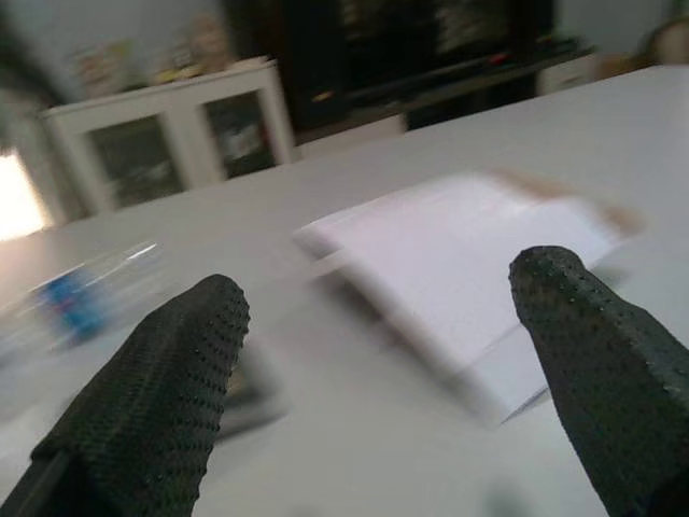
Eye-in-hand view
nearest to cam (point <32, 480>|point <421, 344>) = Point <32, 480>
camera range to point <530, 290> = 3.6 in
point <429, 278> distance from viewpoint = 9.8 in
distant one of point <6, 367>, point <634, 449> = Point <6, 367>
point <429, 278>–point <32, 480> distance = 8.4 in
